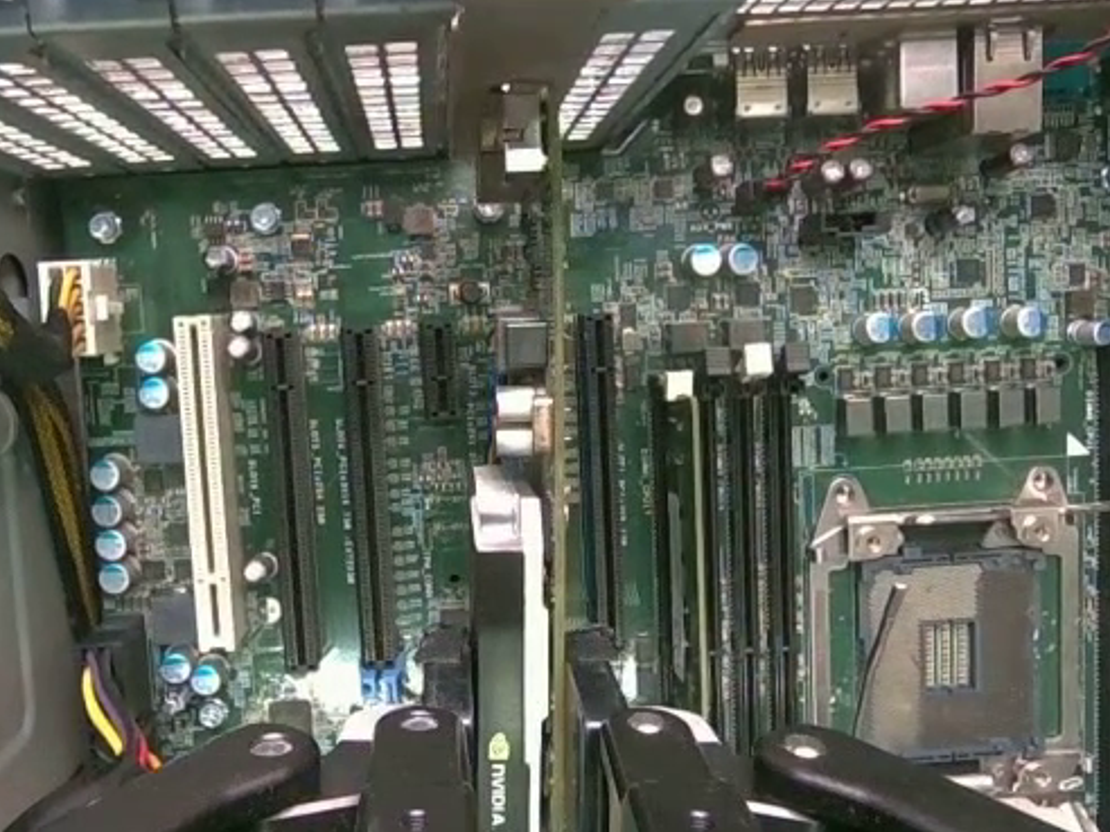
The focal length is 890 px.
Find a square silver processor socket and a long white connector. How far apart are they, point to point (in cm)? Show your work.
Square silver processor socket: at (939, 625), depth ≈ 24.4 cm
Long white connector: at (206, 490), depth ≈ 22.6 cm
Offset in the image plane ≈ 20.1 cm
Depth offset = 24.4 - 22.6 = 1.8 cm
Distance = √(offset in the image plane² + depth offset²) = √(20.1² + 1.8²) = 20.2 cm
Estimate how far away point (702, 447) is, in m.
0.237
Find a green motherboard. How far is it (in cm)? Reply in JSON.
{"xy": [423, 287], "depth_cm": 23.5}
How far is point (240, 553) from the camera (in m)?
0.234
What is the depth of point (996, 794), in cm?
24.2
